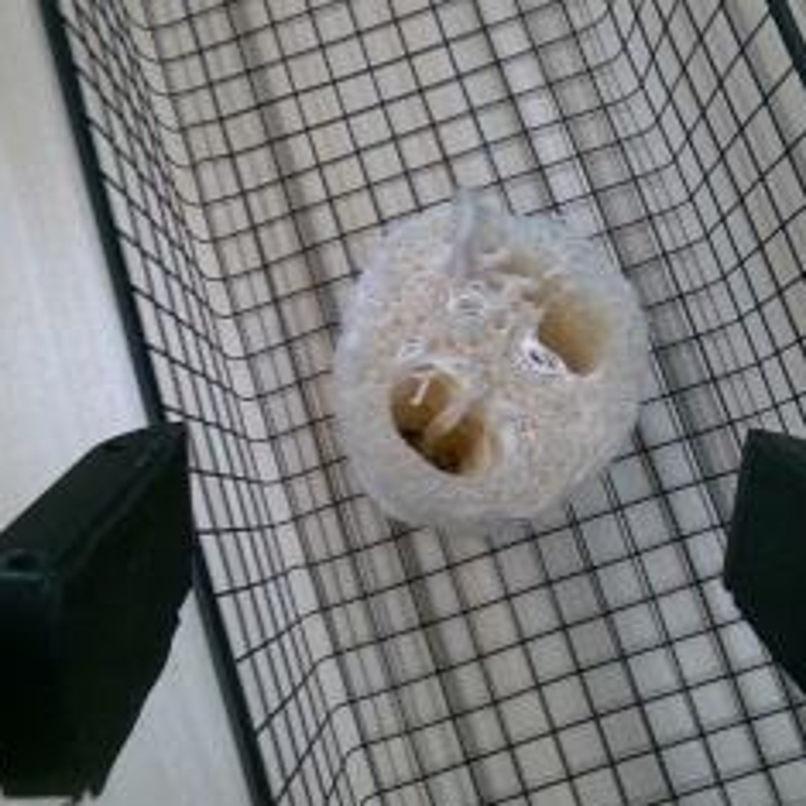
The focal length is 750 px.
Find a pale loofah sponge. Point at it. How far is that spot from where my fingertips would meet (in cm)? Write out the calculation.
Where the fingertips would meet: at (445, 454), depth ≈ 11.2 cm
Pale loofah sponge: at (492, 382), depth ≈ 14.2 cm
Ahead = object depth - fingertip depth = 14.2 - 11.2 = 3.0 cm
Right of the fingertips ≈ 1.1 cm
Down from the fingertips ≈ -1.2 cm
Straight-line distance = sqrt(ahead^2 + right^2 + down^2) = sqrt(3.0^2 + 1.1^2 + (-1.2)^2) = 3.4 cm
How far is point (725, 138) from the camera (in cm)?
22.7
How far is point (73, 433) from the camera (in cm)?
23.1
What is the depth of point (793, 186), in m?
0.224
